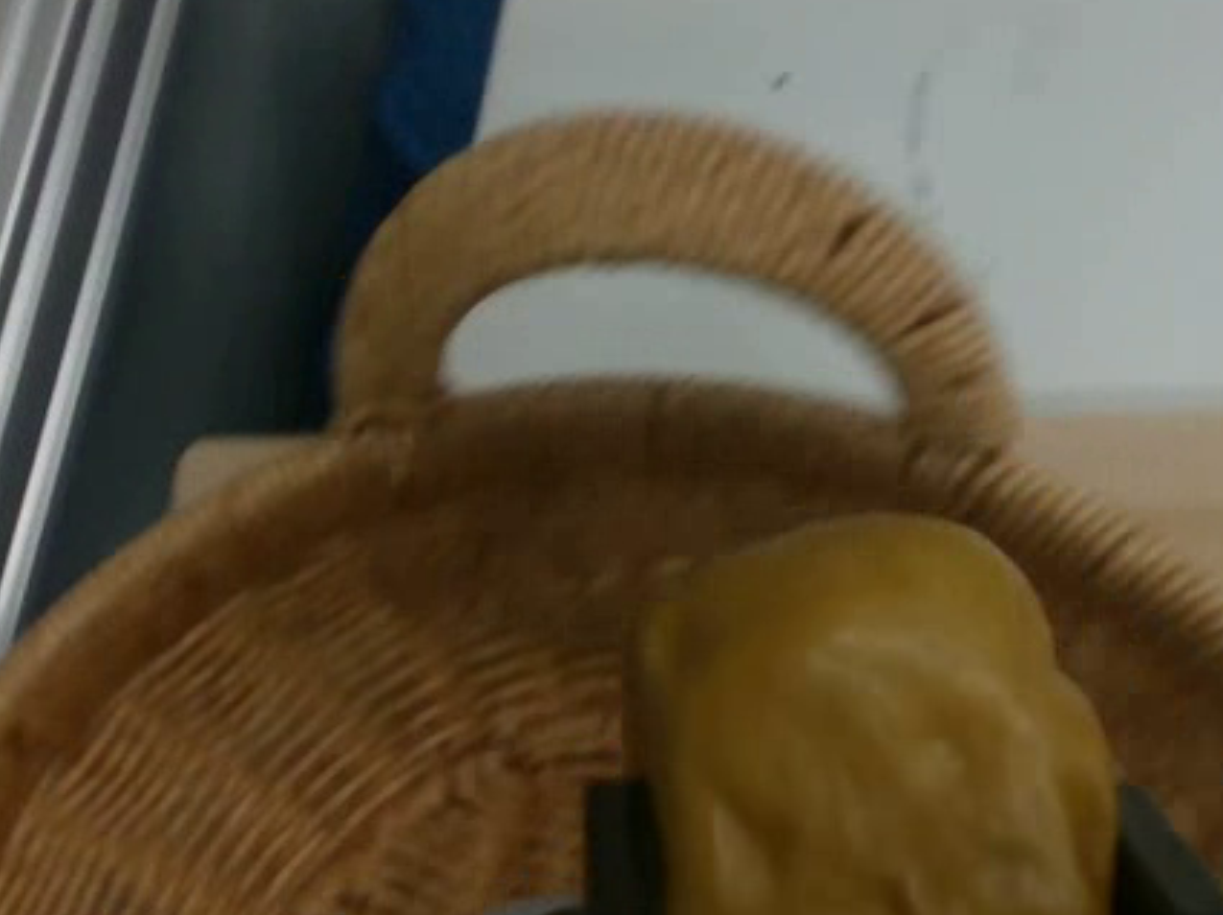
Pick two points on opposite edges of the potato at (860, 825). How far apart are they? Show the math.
Real span: about 4.1 cm
Opposite edges: (660, 825), (1115, 825)
Apparent span = 1115 - 660 = 455 px
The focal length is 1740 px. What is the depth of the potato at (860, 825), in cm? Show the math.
Depth = focal length * real span / apparent span = 1740 * 4.1 / 455 = 15.7 cm
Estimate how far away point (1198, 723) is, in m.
0.27
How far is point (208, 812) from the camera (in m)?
0.31
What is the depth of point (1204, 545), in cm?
34.1
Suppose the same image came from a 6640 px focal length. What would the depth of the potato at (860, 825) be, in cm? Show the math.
Depth = focal length * real span / apparent span = 6640 * 4.1 / 455 = 59.8 cm
